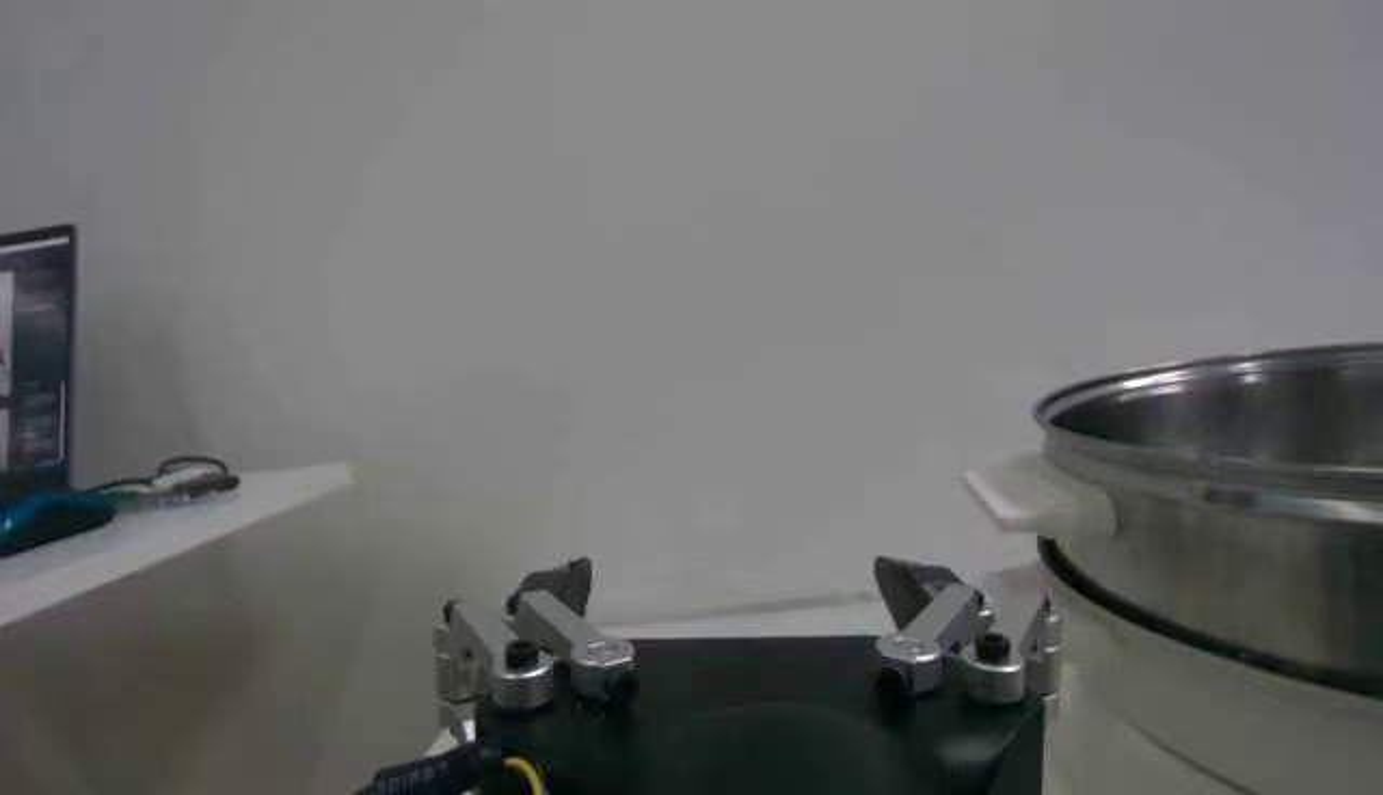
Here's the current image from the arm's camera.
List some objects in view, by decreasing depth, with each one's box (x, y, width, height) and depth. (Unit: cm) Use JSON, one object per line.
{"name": "black cable", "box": [89, 456, 151, 43], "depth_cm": 56.5}
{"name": "blue computer mouse", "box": [0, 490, 115, 67], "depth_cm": 43.3}
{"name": "stainless steel pot", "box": [966, 343, 417, 355], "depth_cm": 23.8}

